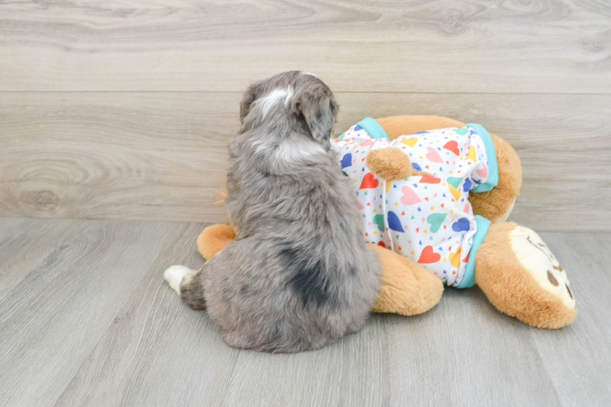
the heart patterned outfit, width
Answer in a sentence.

Edge to edge, the heart patterned outfit spans 153 mm.

Could you work out the distance between the teddy bear plush toy at 444,219 and the heart patterned outfit at 425,199? Answer in a sentence.

Going straight from the teddy bear plush toy at 444,219 to the heart patterned outfit at 425,199 covers 26 mm.

